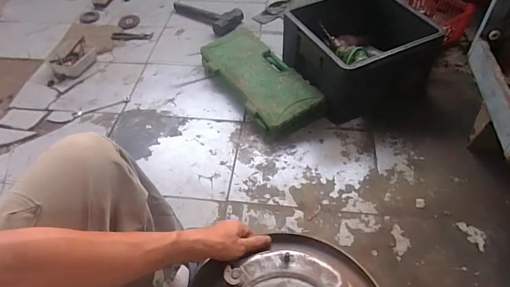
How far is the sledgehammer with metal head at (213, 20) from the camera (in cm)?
156.8
